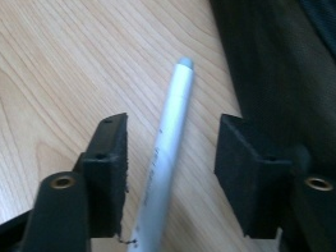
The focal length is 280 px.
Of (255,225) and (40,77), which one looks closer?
(255,225)

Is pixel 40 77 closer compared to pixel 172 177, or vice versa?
pixel 172 177

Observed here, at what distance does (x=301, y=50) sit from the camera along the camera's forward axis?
10.4 cm

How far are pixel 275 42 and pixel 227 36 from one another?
2.21 inches

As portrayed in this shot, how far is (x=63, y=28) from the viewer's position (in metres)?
0.179

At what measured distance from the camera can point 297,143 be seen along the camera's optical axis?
0.302 ft

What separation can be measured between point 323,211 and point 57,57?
0.157 meters

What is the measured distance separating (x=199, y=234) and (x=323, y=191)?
0.072 meters

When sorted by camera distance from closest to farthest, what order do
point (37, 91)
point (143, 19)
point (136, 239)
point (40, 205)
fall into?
1. point (40, 205)
2. point (136, 239)
3. point (37, 91)
4. point (143, 19)

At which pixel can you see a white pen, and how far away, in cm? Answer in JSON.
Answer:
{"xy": [162, 164], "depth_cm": 13.3}

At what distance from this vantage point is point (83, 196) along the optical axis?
64 millimetres

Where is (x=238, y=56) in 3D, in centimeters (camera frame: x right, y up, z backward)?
(3.8, 3.8, -15.5)

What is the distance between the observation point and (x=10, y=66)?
0.159 m

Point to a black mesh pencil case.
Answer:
[316, 81]

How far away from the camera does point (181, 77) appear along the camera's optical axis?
0.158 meters

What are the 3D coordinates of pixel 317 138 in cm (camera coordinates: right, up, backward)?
(5.1, -0.4, -9.9)

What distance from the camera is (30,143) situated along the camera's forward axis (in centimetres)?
13.7

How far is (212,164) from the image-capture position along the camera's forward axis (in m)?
0.145
